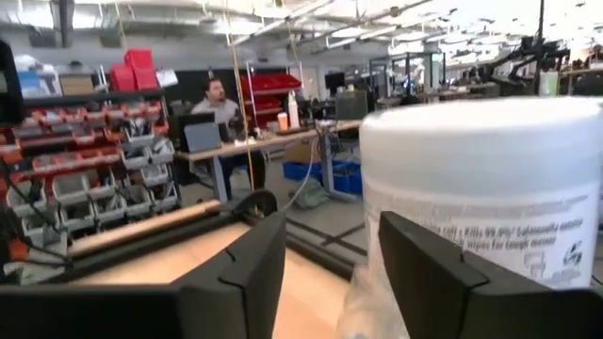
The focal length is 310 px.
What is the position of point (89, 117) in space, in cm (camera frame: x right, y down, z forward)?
(-121.9, -31.2, 173.5)

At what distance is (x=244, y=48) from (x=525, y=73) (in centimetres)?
389.5

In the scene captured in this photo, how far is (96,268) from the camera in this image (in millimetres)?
463

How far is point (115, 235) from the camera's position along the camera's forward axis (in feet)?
1.844

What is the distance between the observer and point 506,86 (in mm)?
2461

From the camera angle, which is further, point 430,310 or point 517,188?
point 517,188

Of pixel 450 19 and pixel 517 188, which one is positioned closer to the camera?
pixel 517 188

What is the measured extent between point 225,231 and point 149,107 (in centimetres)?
165.0

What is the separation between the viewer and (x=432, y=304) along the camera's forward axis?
71mm

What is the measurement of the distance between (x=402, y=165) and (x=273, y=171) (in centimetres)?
397.9

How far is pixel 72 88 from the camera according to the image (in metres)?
1.749

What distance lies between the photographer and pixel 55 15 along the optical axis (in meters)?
3.587

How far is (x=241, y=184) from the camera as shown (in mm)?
2816

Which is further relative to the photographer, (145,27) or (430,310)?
(145,27)

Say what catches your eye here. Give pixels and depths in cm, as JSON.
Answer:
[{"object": "cylinder", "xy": [480, 188], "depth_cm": 11.5}]

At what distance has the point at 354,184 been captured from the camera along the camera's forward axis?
316.5 centimetres

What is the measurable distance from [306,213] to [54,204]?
72.54 inches

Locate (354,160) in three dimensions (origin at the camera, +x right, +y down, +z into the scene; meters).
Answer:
(0.643, -0.138, 3.802)
